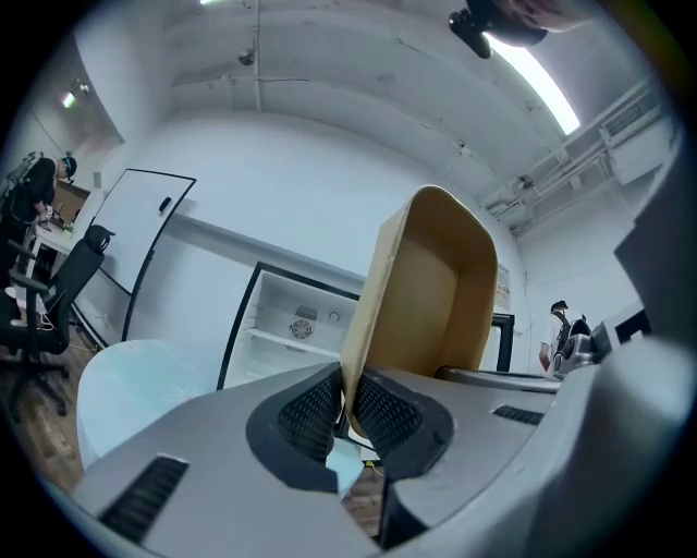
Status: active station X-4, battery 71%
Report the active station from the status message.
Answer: Station X-4
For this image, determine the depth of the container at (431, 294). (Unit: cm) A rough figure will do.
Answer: Roughly 14 cm from the viewpoint.
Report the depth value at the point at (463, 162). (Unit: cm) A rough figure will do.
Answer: Around 130 cm.
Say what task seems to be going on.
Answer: The gripper is holding a tan container near an open fridge, perhaps to put it in or having taken it out.
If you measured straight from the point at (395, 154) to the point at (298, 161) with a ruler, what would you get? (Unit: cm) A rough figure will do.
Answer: 104 cm
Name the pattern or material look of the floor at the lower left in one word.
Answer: Wood
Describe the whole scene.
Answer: A gripper with black textured fingers holds a tan, open container in a white-walled room. Behind it is an open, white-lined fridge-like compartment, with a black office chair and a person at a table on the left. Another person in a dark cap stands on the right, and a long bright light runs across the ceiling.
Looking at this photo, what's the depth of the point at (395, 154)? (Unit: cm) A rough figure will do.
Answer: Somewhere near 150 cm.
